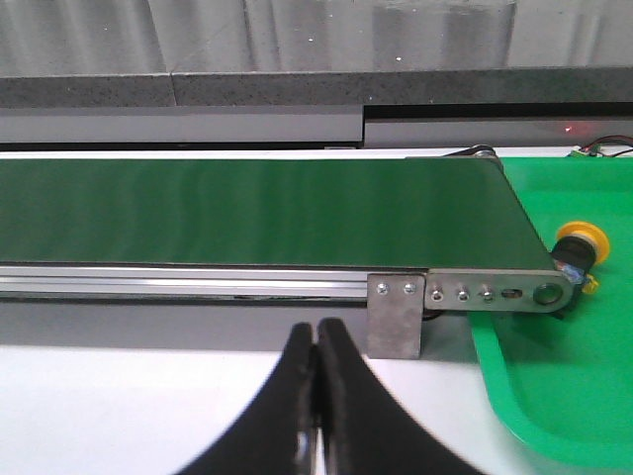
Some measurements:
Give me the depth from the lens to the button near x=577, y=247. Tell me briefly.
The depth is 36.0 cm.

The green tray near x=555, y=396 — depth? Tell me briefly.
It's roughly 28.9 cm from the lens.

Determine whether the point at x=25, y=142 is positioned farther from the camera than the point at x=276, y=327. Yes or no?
Yes

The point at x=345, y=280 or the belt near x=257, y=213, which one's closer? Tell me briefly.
The point at x=345, y=280, it seems.

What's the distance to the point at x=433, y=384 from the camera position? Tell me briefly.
Somewhere near 30.5 cm.

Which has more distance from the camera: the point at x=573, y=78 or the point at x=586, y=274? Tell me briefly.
The point at x=573, y=78 is more distant.

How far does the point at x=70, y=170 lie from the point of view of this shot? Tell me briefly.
41.5 cm from the camera.

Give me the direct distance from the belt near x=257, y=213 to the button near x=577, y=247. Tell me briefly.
Looks like 23.5 cm.

